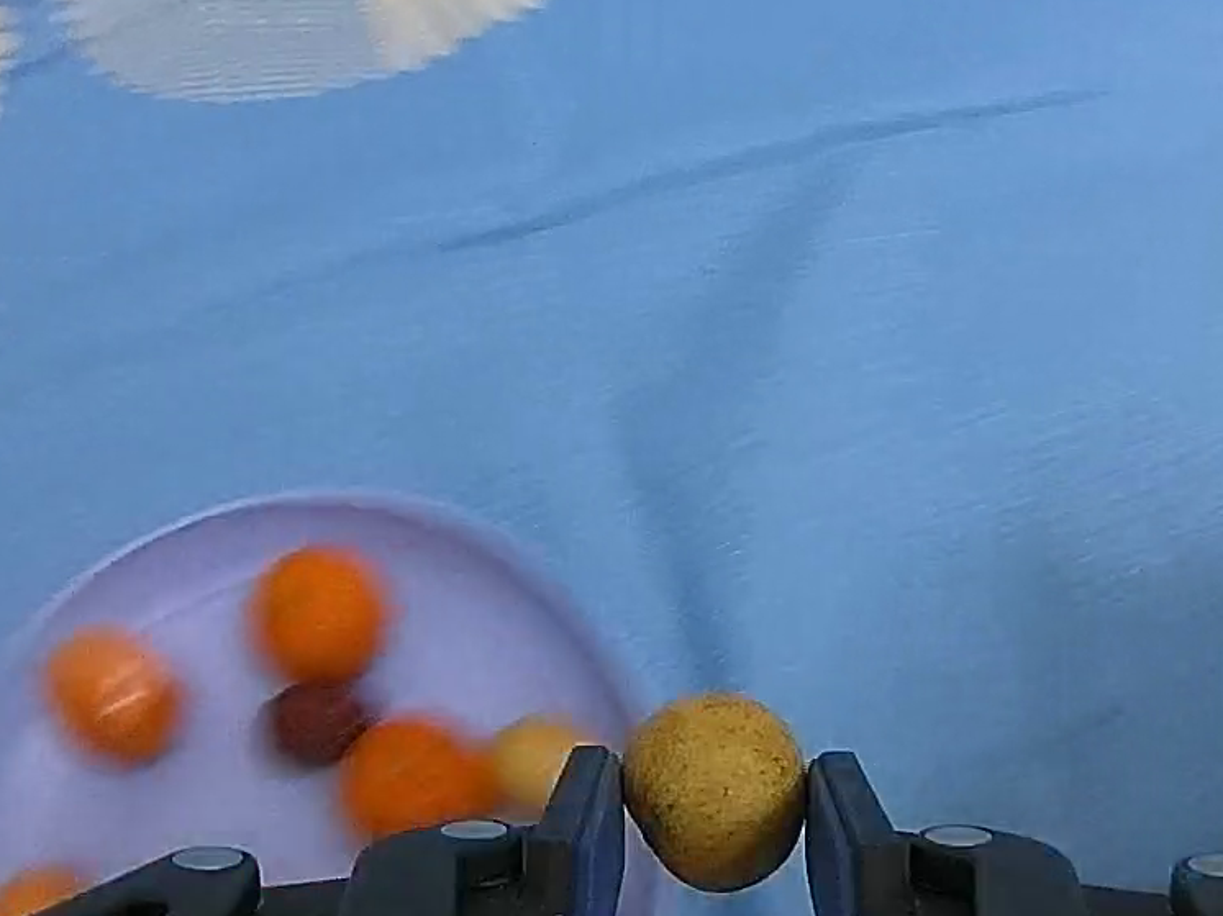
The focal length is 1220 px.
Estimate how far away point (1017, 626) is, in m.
0.311
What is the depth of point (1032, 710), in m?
0.297
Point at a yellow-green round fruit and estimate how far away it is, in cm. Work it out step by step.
Pixel: (715, 767)
Opposite edges: (647, 838), (794, 740)
Span in the image = √((794 − 647)² + (838 − 740)²) = 177 px
Actual span ≈ 2.0 cm
Depth = focal length × actual span ÷ span in the image = 1220 × 2.0 ÷ 177 = 13.8 cm
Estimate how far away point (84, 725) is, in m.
0.278
